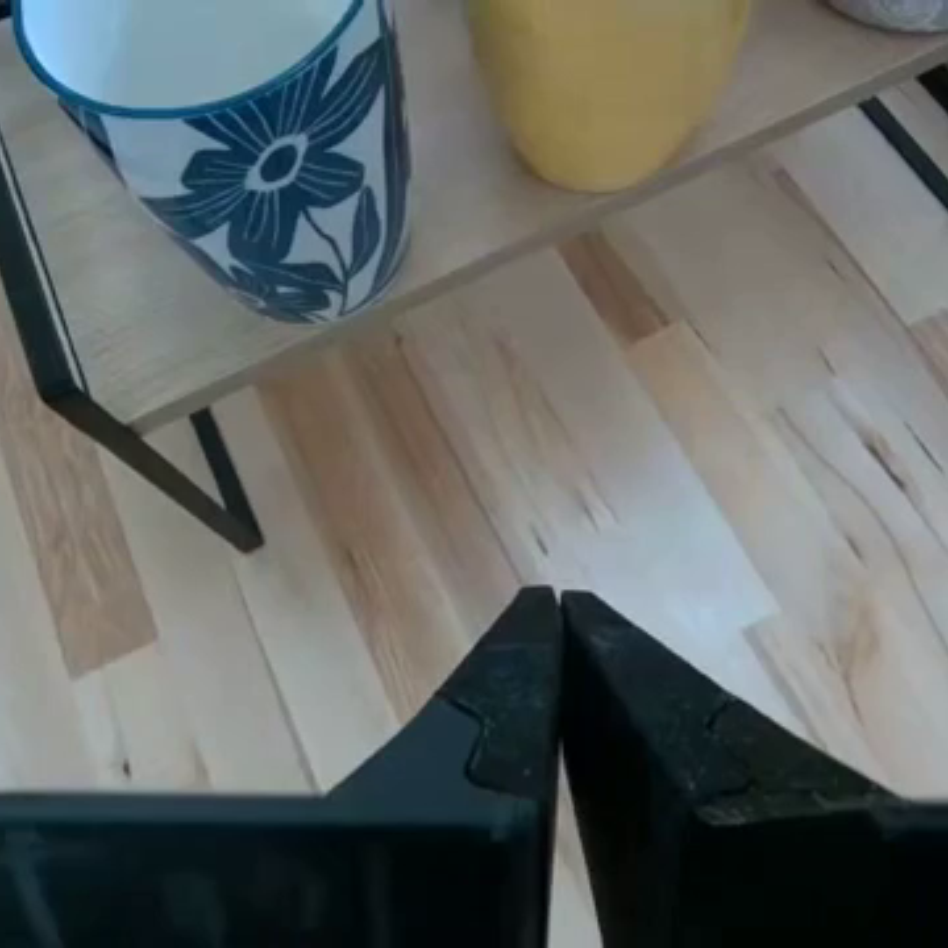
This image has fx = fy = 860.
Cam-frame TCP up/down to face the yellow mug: up
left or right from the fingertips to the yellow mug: right
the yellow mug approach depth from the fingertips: 16 cm
